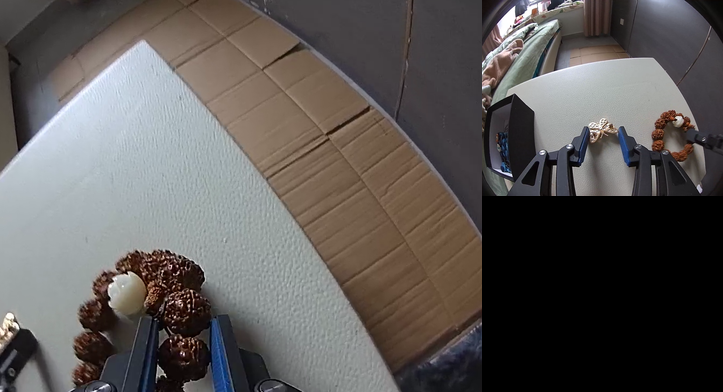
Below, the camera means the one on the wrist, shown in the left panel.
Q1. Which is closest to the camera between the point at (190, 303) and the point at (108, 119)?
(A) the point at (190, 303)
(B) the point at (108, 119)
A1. A

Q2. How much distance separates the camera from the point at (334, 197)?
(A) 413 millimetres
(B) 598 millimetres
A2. B

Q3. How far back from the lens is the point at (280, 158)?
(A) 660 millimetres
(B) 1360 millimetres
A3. A

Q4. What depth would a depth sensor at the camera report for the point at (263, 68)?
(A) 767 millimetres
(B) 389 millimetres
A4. A

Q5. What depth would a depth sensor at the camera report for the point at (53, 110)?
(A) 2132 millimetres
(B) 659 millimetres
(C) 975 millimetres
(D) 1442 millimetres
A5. C

